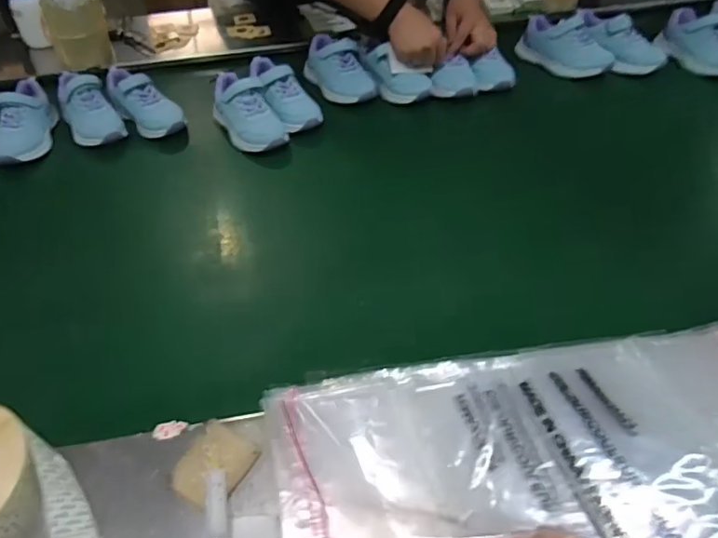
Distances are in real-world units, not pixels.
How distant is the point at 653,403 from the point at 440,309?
0.440 meters

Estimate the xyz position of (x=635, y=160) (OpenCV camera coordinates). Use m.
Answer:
(0.375, -0.152, 0.775)

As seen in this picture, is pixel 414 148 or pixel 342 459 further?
pixel 414 148

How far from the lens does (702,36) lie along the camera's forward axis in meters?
1.010

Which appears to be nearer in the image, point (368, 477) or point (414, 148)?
point (368, 477)

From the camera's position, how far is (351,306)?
91.6 centimetres

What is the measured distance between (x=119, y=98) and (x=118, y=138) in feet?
0.218

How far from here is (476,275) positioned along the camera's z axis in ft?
2.898

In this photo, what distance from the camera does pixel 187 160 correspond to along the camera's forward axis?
0.834 meters

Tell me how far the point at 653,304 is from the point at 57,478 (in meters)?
0.726

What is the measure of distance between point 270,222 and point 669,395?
61.5cm

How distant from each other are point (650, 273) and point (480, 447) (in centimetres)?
42.7

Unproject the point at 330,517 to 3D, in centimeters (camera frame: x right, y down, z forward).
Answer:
(-2.5, 19.0, 41.1)

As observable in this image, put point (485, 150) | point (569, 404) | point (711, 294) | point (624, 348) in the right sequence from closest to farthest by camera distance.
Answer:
point (569, 404)
point (624, 348)
point (711, 294)
point (485, 150)

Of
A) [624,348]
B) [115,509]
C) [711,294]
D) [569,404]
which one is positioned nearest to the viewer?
[115,509]

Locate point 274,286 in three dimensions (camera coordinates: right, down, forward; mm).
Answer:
(-151, 29, 899)

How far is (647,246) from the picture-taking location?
753mm

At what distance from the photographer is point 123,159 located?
785 mm

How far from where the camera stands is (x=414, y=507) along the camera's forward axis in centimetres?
41.8

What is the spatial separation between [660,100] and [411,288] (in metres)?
0.520

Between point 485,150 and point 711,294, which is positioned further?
point 485,150

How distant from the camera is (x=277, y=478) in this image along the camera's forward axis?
1.393 feet

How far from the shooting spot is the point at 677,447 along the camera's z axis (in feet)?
1.463
